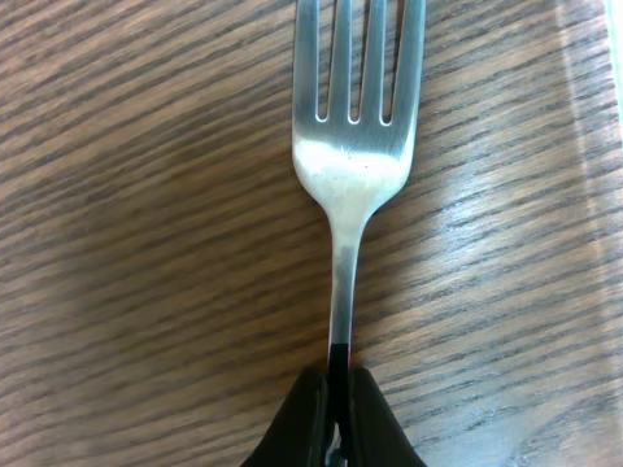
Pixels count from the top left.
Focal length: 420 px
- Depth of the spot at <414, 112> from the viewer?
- 0.084 m
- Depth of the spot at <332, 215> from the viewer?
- 0.089 m
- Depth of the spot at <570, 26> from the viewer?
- 0.078 m
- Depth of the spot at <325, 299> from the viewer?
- 0.095 m
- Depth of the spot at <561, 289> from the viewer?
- 0.088 m
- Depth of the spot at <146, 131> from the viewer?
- 0.093 m
